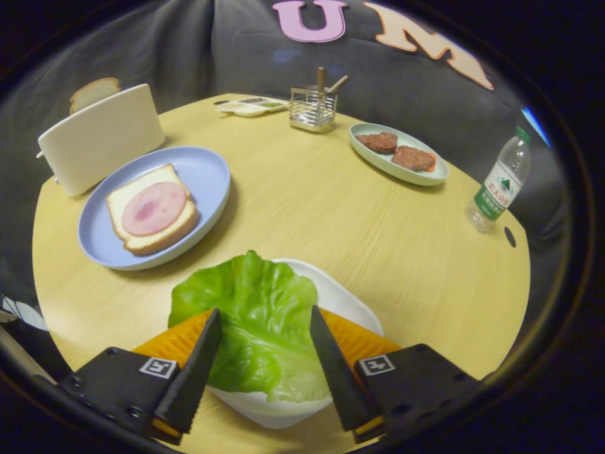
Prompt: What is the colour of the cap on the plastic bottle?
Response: Green

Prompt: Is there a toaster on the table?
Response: Yes, a toaster stands on the left side of the table.

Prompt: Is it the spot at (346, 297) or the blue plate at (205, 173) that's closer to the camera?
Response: The nearer one is the spot at (346, 297).

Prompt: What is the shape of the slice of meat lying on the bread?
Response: The slice of meat is round.

